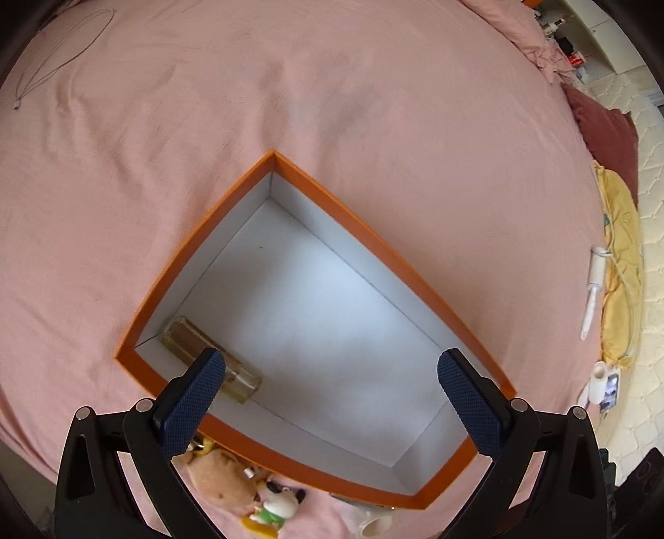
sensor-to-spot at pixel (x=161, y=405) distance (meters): 0.061
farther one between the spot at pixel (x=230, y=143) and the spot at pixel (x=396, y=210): spot at pixel (x=396, y=210)
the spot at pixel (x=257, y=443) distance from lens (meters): 0.123
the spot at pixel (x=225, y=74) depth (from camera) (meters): 0.150
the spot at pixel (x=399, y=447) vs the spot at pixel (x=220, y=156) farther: spot at pixel (x=399, y=447)
